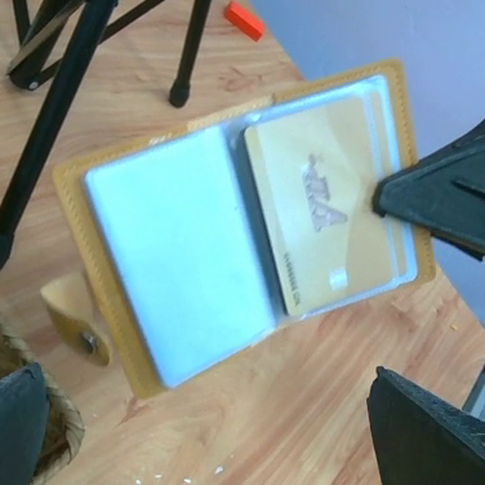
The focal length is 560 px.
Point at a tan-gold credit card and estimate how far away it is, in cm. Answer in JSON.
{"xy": [315, 164], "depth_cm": 23.7}
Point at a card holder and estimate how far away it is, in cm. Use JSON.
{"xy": [236, 241], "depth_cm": 23.7}
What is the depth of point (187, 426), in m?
0.36
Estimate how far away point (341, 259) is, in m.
0.25
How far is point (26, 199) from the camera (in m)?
0.31
